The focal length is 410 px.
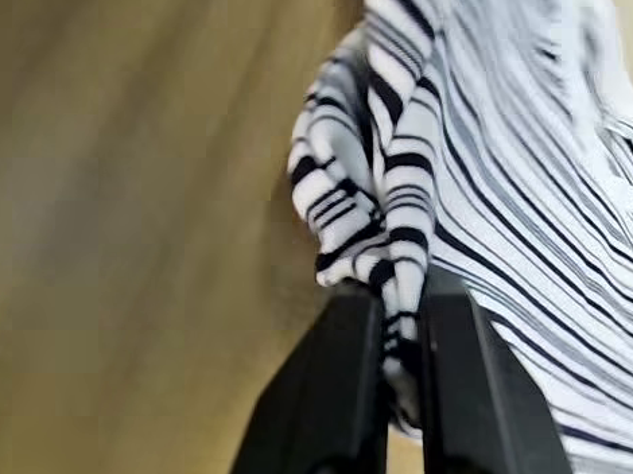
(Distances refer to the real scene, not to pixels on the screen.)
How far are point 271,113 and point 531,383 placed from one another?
89 mm

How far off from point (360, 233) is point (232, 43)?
62 mm

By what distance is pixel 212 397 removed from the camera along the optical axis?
9.9 cm

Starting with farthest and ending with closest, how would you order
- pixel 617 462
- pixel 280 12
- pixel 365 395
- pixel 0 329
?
pixel 617 462, pixel 280 12, pixel 0 329, pixel 365 395

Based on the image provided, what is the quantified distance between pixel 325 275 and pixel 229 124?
1.84 inches

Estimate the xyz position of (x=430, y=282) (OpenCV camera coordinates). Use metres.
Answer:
(0.022, 0.009, 0.078)

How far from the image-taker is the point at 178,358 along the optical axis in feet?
0.319

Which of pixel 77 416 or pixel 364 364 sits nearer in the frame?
pixel 364 364

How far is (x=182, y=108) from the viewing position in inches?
4.12

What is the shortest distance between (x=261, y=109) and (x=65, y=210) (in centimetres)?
5.2

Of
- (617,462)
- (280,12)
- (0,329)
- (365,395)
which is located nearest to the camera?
(365,395)

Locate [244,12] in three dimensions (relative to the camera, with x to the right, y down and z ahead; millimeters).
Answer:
(-19, -61, 115)

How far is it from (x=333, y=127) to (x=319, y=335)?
5.6 centimetres

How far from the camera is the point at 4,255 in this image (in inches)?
3.42

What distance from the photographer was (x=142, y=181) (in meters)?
0.099

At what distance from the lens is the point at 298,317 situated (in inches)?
4.30

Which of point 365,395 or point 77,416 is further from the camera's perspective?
point 77,416

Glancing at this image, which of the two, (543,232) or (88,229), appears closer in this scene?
(88,229)

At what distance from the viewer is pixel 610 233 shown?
189 mm

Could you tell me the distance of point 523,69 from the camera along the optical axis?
166 mm

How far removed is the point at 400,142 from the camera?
0.331 ft

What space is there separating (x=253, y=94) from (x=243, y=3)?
26 millimetres

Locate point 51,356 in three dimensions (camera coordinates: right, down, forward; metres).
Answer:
(-0.053, 0.024, 0.088)
